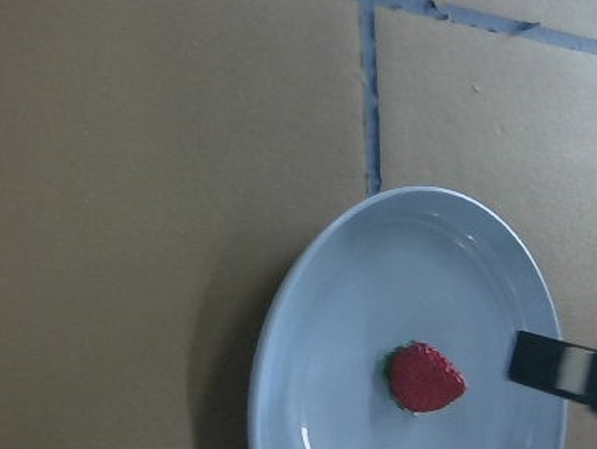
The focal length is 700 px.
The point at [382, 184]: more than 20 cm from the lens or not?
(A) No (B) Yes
B

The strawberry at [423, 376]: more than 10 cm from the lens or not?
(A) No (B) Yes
B

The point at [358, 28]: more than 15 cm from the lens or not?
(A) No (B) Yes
B

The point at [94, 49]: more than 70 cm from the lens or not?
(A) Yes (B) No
B

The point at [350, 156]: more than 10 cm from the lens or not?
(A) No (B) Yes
B

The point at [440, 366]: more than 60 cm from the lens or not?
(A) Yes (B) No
B

